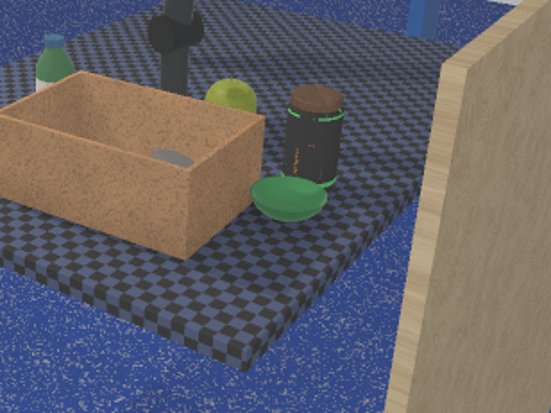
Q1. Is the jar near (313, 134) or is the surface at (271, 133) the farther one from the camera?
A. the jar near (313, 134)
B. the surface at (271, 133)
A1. B

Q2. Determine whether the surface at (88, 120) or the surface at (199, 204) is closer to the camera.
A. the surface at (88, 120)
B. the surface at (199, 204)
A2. B

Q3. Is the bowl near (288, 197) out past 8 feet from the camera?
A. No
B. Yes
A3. A

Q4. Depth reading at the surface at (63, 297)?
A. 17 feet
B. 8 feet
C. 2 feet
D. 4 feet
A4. B

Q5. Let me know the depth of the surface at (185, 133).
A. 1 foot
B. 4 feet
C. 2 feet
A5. B

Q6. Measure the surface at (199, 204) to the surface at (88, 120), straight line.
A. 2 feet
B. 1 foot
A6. B

